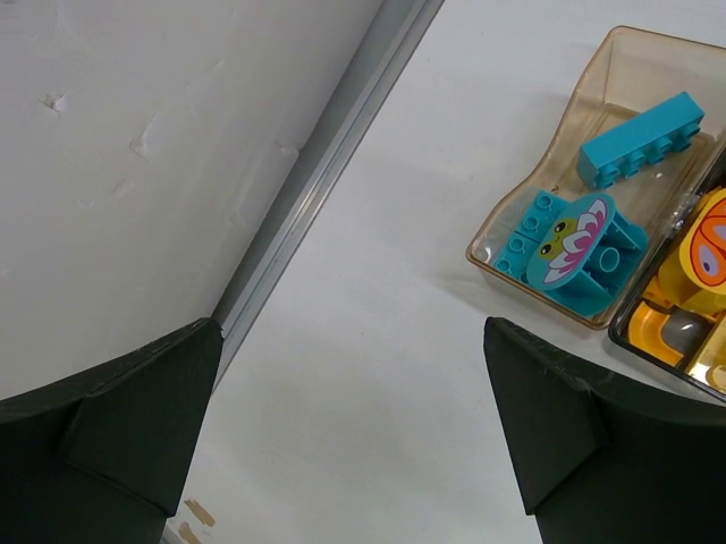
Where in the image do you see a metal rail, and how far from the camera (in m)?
(329, 170), 0.396 m

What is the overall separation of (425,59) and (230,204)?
8.40 inches

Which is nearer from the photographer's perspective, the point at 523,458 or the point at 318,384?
the point at 523,458

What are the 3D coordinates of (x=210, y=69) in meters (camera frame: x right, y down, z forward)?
(-0.118, -0.158, 0.334)

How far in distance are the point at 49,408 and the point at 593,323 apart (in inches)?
8.46

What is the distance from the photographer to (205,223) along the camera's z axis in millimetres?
392

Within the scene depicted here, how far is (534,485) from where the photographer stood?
10.7 centimetres

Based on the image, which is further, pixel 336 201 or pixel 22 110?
pixel 336 201

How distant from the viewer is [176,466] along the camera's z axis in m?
0.118

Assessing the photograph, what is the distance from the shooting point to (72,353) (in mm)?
333

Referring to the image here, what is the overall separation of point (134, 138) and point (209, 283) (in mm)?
158

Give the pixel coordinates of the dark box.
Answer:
(669, 357)

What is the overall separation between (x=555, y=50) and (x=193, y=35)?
0.265m

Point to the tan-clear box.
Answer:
[567,168]

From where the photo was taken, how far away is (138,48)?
0.933ft

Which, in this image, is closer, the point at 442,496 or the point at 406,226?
the point at 442,496

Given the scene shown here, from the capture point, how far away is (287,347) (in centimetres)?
34.3

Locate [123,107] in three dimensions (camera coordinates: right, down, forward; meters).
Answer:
(-0.161, -0.113, 0.291)

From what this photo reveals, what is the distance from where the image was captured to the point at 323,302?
0.343 m

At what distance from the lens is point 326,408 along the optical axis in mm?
318
